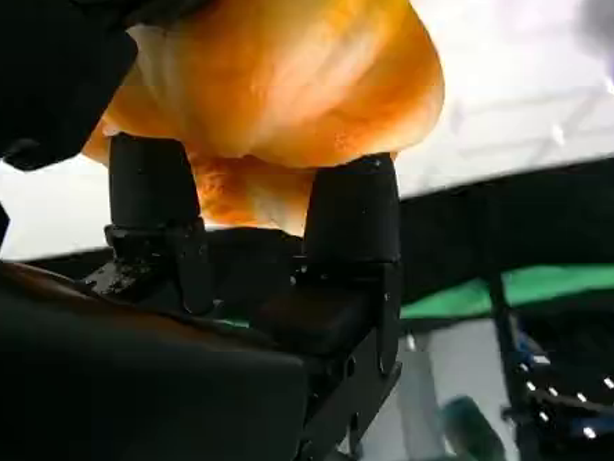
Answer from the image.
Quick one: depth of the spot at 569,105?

About 13.5 inches from the camera.

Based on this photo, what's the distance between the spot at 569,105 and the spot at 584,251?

About 19.0 inches.

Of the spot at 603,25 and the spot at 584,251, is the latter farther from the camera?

Yes

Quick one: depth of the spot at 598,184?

Depth: 30.0 inches.

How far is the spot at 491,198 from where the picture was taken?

Approximately 30.5 inches.

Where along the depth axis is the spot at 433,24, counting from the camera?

Depth: 8.9 inches.

